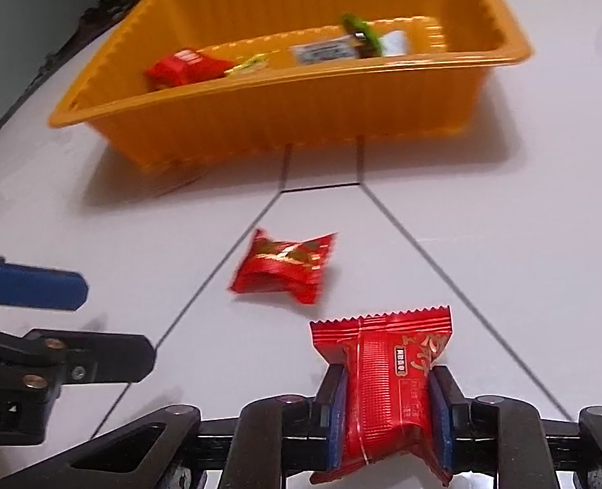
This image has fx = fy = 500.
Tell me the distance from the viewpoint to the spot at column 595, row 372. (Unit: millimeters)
Seen from the camera, the spot at column 595, row 372 lies at a depth of 177mm.
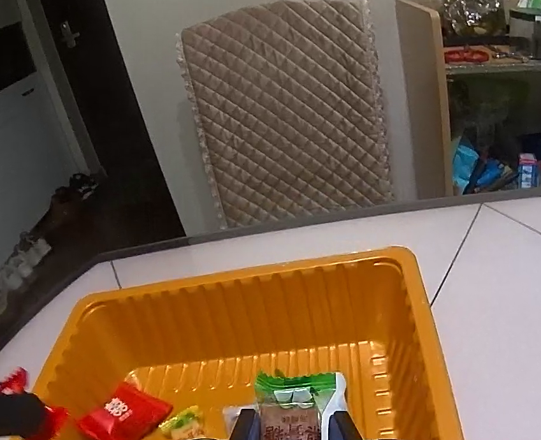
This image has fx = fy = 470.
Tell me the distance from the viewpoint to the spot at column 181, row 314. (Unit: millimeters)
Seen from the camera, the spot at column 181, row 314 lies at a depth of 365mm.
